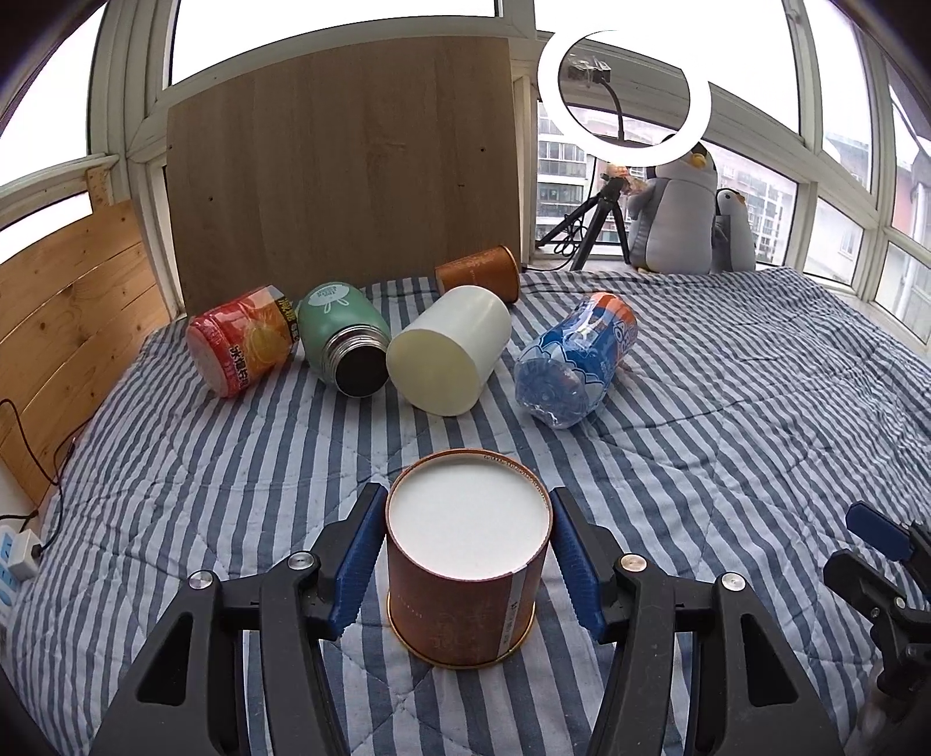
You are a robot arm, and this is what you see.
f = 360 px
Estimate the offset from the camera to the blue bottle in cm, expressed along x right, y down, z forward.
(6.2, -1.4, 22.4)
